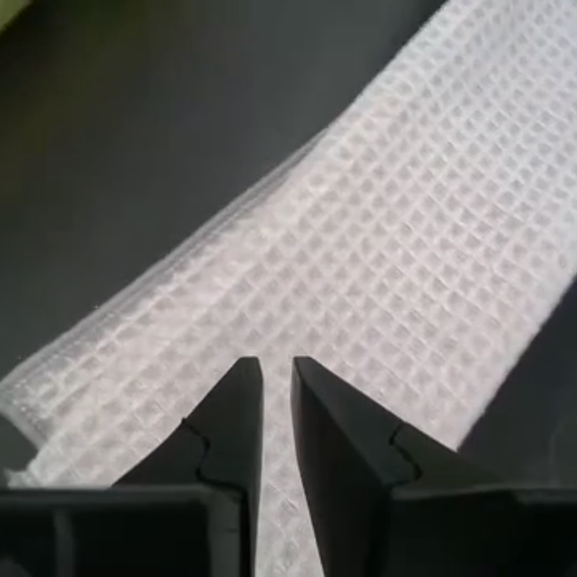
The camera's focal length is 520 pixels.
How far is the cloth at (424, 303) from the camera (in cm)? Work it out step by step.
Actual size ≈ 10.1 cm
Edges: (306, 154), (495, 391)
Size in the image = sqrt((495 - 306)^2 + (391 - 154)^2) = 303 px
Depth = focal length * actual size / size in the image = 520 * 10.1 / 303 = 17.3 cm
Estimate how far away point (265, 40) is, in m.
0.203
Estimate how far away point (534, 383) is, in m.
0.174
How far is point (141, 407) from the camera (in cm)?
15.8
